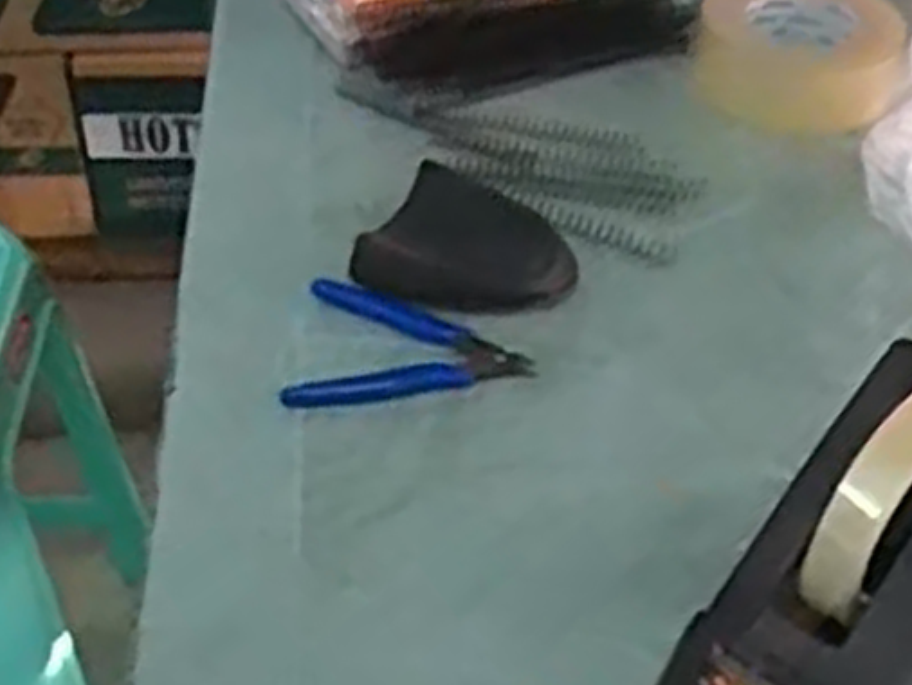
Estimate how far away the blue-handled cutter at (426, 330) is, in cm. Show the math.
Edge pixels: (280, 400), (535, 370)
Actual size across the view ~ 13.2 cm
Apparent size = sqrt((535 - 280)**2 + (400 - 370)**2) = 257 px
Focal length ~ 1380 px
Depth = focal length * actual size / apparent size = 1380 * 13.2 / 257 = 70.9 cm
